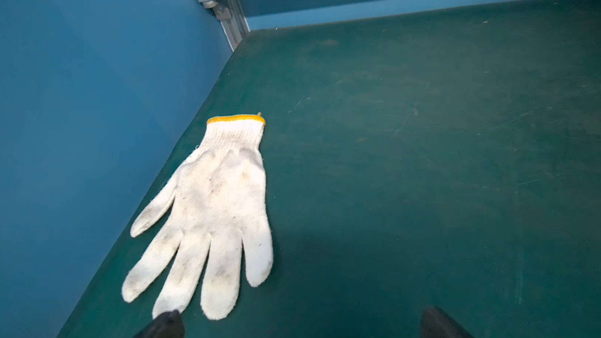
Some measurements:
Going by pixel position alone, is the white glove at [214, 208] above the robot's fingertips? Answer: yes
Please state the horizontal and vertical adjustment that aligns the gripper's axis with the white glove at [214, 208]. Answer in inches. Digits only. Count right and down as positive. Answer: -3.3, 1.9
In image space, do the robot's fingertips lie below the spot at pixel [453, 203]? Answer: yes
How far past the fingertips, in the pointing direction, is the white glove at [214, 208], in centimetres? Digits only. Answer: 12.9
